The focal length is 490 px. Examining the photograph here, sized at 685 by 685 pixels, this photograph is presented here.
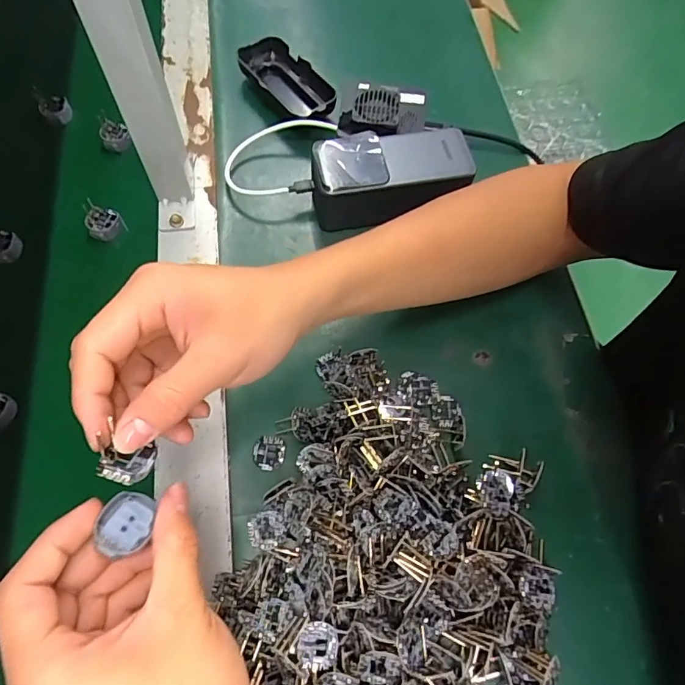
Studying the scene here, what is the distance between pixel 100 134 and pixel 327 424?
341mm

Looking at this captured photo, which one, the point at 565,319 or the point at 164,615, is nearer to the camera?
the point at 164,615

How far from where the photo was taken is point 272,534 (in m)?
0.30

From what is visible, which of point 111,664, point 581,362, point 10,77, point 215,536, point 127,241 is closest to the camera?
point 111,664

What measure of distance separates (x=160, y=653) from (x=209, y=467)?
6.03 inches

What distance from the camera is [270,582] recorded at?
0.30 m

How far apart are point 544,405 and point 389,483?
0.14 m

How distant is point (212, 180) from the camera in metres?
0.43

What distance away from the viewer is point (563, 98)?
1.06m

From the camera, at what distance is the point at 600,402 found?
1.186 feet

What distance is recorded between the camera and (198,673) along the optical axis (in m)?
0.19

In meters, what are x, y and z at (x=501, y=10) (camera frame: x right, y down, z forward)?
(0.439, -0.919, 1.341)

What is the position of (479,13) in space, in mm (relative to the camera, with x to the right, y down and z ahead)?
(386, -928, 1367)

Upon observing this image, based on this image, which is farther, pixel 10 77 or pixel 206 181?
pixel 10 77

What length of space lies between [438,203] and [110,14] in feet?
0.74

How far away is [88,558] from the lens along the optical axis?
0.22 meters

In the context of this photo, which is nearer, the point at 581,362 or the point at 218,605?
the point at 218,605

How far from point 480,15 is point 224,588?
5.288 ft

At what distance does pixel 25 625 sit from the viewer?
0.587 feet

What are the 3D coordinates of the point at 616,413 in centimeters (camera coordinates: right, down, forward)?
(19.8, 5.1, 35.0)

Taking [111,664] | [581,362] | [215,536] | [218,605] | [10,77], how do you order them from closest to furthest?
[111,664] → [218,605] → [215,536] → [581,362] → [10,77]

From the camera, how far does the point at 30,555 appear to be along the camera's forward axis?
196 millimetres
